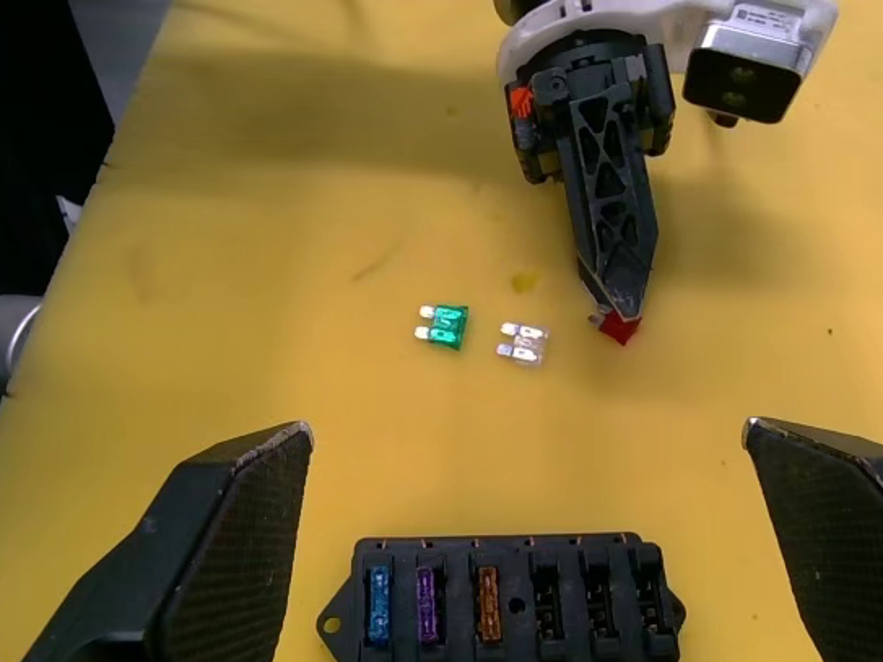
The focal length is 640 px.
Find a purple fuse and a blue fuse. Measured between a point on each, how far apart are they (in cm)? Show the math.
Purple fuse: pixel (425, 576), depth ~ 17.4 cm
Blue fuse: pixel (381, 573), depth ~ 17.2 cm
Gap in the image plane ~ 1.2 cm
Depth gap = 17.4 - 17.2 = 0.2 cm
Distance = sqrt(gap in the image plane**2 + depth gap**2) = sqrt(1.2**2 + 0.2**2) = 1.2 cm
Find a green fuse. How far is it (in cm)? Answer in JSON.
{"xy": [446, 332], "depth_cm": 24.1}
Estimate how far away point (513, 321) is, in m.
0.250
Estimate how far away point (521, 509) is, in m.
0.216
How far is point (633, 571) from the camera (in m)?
0.182
